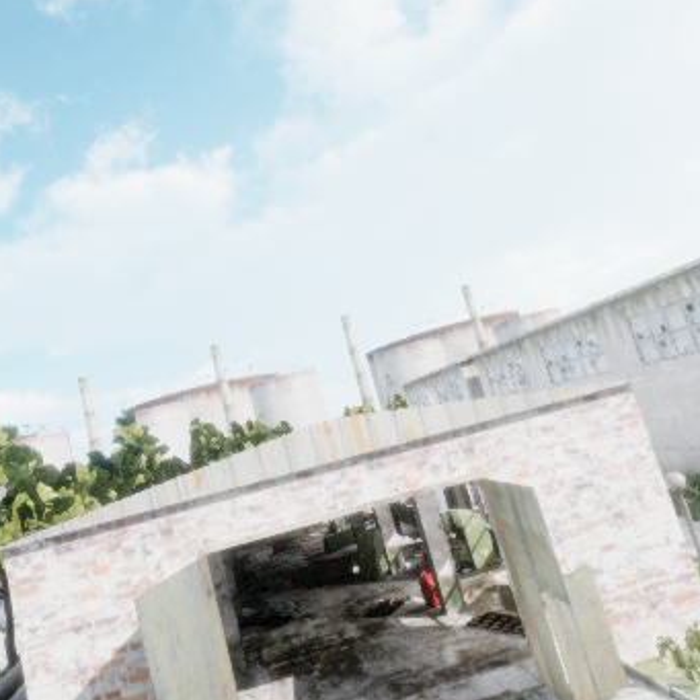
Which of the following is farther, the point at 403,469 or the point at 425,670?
the point at 425,670

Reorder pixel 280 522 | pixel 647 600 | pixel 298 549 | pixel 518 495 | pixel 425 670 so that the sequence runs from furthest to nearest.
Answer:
pixel 298 549
pixel 425 670
pixel 647 600
pixel 280 522
pixel 518 495

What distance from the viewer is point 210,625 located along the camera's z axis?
37.6ft

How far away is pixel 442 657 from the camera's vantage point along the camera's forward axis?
50.5 ft

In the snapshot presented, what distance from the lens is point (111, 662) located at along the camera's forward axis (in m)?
11.5

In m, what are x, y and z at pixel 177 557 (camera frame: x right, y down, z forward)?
(-3.26, 3.84, 12.00)

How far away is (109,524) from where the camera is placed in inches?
467

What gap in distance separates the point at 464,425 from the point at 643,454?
12.3 feet

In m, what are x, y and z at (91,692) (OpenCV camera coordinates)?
(-4.62, 6.06, 11.36)

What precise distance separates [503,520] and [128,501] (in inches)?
271

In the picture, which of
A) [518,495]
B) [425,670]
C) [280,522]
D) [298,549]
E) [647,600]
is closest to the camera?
[518,495]

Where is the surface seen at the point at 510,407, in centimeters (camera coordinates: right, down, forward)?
(302, 113, 1339)

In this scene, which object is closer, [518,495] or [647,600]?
[518,495]

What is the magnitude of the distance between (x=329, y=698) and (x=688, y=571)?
25.3 ft

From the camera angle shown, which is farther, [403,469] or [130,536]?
[403,469]

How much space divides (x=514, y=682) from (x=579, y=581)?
2.75m

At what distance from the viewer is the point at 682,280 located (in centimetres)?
2618

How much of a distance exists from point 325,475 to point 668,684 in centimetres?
677

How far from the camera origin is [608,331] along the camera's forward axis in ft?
103

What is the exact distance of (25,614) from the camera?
11.3m

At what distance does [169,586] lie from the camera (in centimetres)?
1039

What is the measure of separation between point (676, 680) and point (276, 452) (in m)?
7.90

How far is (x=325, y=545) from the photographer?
31.5m
